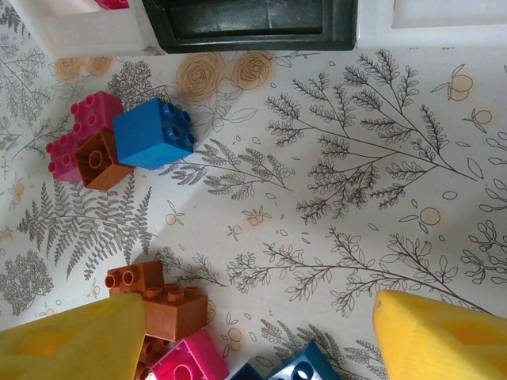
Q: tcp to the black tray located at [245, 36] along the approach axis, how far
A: 12.0 cm.
